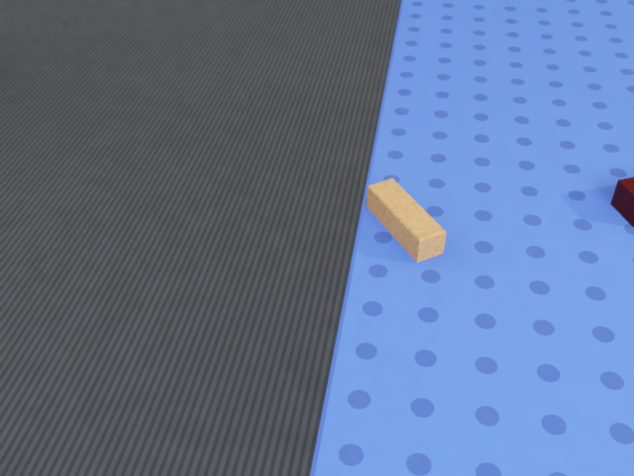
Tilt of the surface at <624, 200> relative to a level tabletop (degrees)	90
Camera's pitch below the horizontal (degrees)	41
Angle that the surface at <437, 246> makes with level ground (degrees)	90
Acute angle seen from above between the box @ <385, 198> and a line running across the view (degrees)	64
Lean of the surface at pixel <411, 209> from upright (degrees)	90
